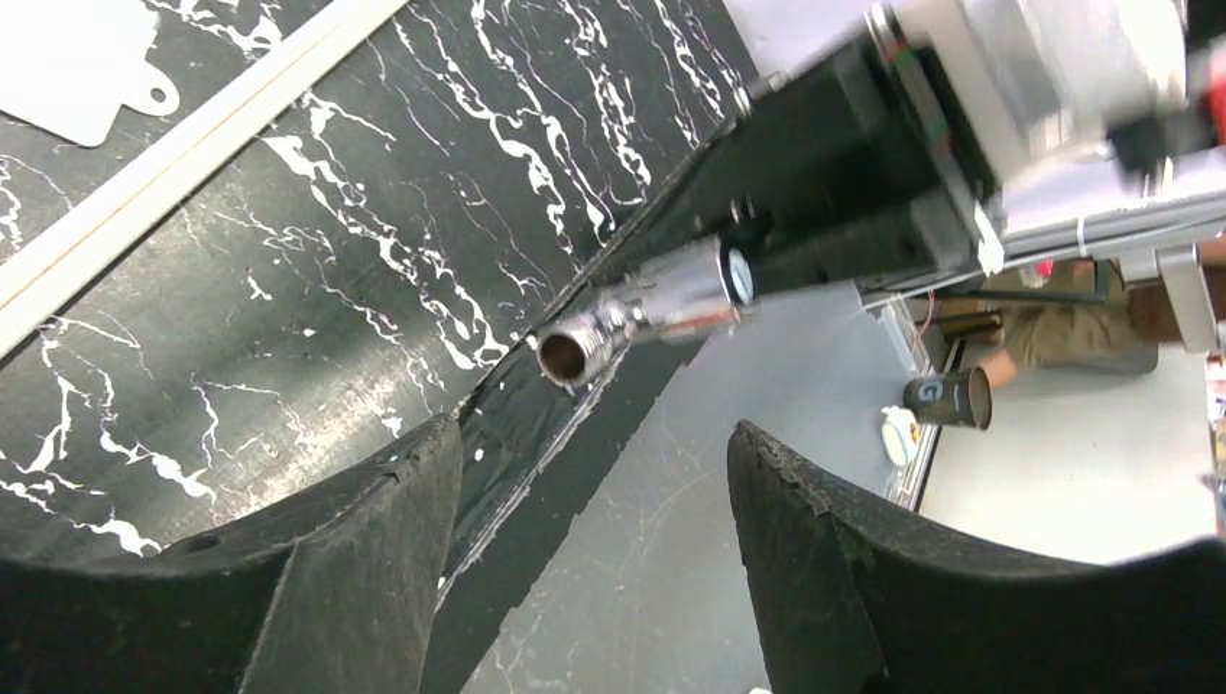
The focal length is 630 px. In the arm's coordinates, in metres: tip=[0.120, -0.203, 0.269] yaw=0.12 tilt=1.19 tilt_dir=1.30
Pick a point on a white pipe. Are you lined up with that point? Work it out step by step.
White pipe: at (70, 253)
Going straight down, the gripper lands at: (265, 439)
Gap right in the image: about -0.091 m
Gap up in the image: about 0.078 m
Image right, in the arm's axes = (cos(yaw), sin(yaw)) = (cos(0.12), sin(0.12)) = (0.993, 0.120)
Image up, in the arm's axes = (-sin(yaw), cos(yaw)) = (-0.120, 0.993)
Move = gap right * image right + gap up * image up = -0.091 * (0.993, 0.120) + 0.078 * (-0.120, 0.993) = (-0.100, 0.067) m
New position = tip + move = (0.120, -0.203) + (-0.100, 0.067) = (0.020, -0.136) m
Distance to move = sqrt((-0.100)^2 + 0.067^2) = 0.120 m
Lined up (within 0.02 m)? 0.120 >= 0.02, so no
